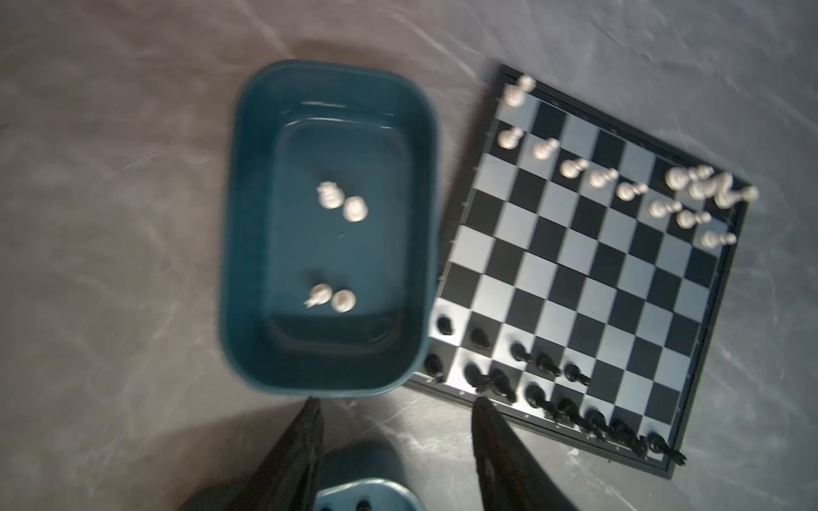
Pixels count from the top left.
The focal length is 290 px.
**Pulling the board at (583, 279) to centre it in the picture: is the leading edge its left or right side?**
left

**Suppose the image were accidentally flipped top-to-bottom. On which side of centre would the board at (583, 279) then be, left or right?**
right

